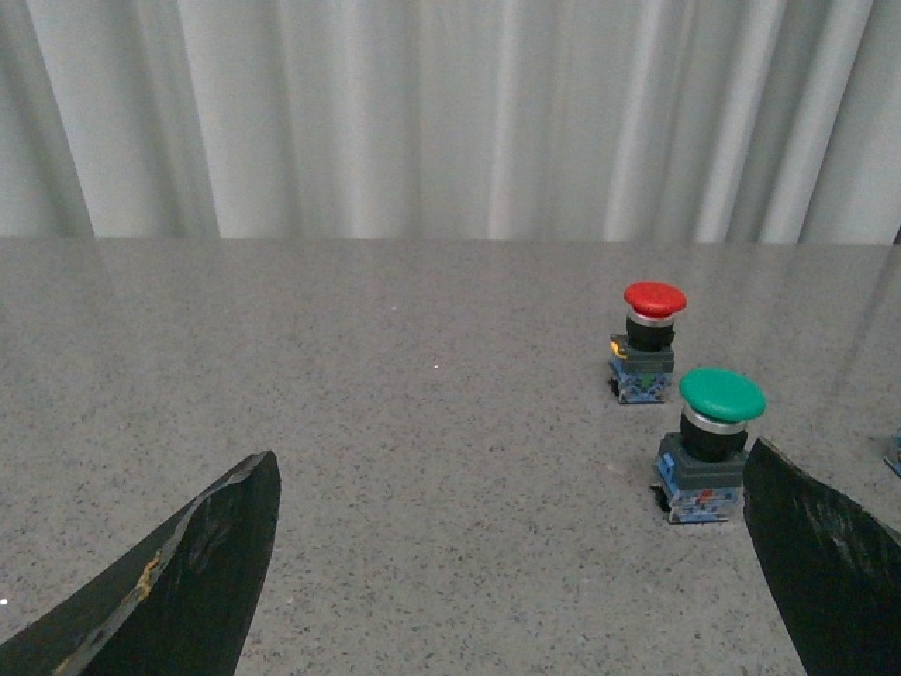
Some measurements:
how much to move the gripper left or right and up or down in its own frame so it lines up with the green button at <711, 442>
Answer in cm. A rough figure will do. 11 centimeters to the right, 11 centimeters down
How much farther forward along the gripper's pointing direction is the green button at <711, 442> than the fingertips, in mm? 127 millimeters
